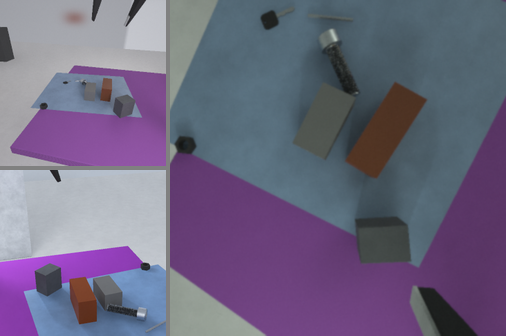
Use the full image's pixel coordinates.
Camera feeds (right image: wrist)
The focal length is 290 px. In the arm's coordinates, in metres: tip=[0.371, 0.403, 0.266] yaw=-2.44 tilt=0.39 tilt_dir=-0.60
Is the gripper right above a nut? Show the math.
Nut: pixel (180, 145)
Where the gripper would land: (322, 201)
Offset right in the picture ~ -0.217 m
Offset up in the picture ~ 0.083 m
Picture right, in the arm's axes = (cos(yaw), sin(yaw)) = (cos(-2.44), sin(-2.44)) = (-0.764, -0.645)
Picture up, in the arm's axes = (-sin(yaw), cos(yaw)) = (0.645, -0.764)
Move = offset right * picture right + offset up * picture up = -0.217 * (-0.764, -0.645) + 0.083 * (0.645, -0.764) = (0.219, 0.077) m
Goal = tip + move = (0.371, 0.403) + (0.219, 0.077) = (0.590, 0.480) m
Length of the move = sqrt(0.219**2 + 0.077**2) = 0.232 m
Lined up (within 0.02 m)? 0.232 >= 0.02, so no
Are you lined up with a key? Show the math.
Key: pixel (273, 18)
Where the gripper would land: (322, 201)
Offset right in the picture ~ -0.073 m
Offset up in the picture ~ 0.268 m
Picture right, in the arm's axes = (cos(yaw), sin(yaw)) = (cos(-2.44), sin(-2.44)) = (-0.764, -0.645)
Picture up, in the arm's axes = (-sin(yaw), cos(yaw)) = (0.645, -0.764)
Move = offset right * picture right + offset up * picture up = -0.073 * (-0.764, -0.645) + 0.268 * (0.645, -0.764) = (0.229, -0.158) m
Goal = tip + move = (0.371, 0.403) + (0.229, -0.158) = (0.600, 0.245) m
Length of the move = sqrt(0.229**2 + (-0.158)**2) = 0.278 m
Lined up (within 0.02 m)? 0.278 >= 0.02, so no
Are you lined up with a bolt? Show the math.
Bolt: pixel (336, 59)
Where the gripper would land: (322, 201)
Offset right in the picture ~ 0.019 m
Offset up in the picture ~ 0.196 m
Picture right, in the arm's axes = (cos(yaw), sin(yaw)) = (cos(-2.44), sin(-2.44)) = (-0.764, -0.645)
Picture up, in the arm's axes = (-sin(yaw), cos(yaw)) = (0.645, -0.764)
Move = offset right * picture right + offset up * picture up = 0.019 * (-0.764, -0.645) + 0.196 * (0.645, -0.764) = (0.112, -0.162) m
Goal = tip + move = (0.371, 0.403) + (0.112, -0.162) = (0.483, 0.241) m
Length of the move = sqrt(0.112**2 + (-0.162)**2) = 0.197 m
Lined up (within 0.02 m)? 0.197 >= 0.02, so no
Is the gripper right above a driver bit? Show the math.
Driver bit: pixel (330, 17)
Where the gripper would land: (322, 201)
Offset right in the picture ~ 0.009 m
Offset up in the picture ~ 0.263 m
Picture right, in the arm's axes = (cos(yaw), sin(yaw)) = (cos(-2.44), sin(-2.44)) = (-0.764, -0.645)
Picture up, in the arm's axes = (-sin(yaw), cos(yaw)) = (0.645, -0.764)
Move = offset right * picture right + offset up * picture up = 0.009 * (-0.764, -0.645) + 0.263 * (0.645, -0.764) = (0.163, -0.207) m
Goal = tip + move = (0.371, 0.403) + (0.163, -0.207) = (0.534, 0.196) m
Length of the move = sqrt(0.163**2 + (-0.207)**2) = 0.263 m
Lined up (within 0.02 m)? 0.263 >= 0.02, so no
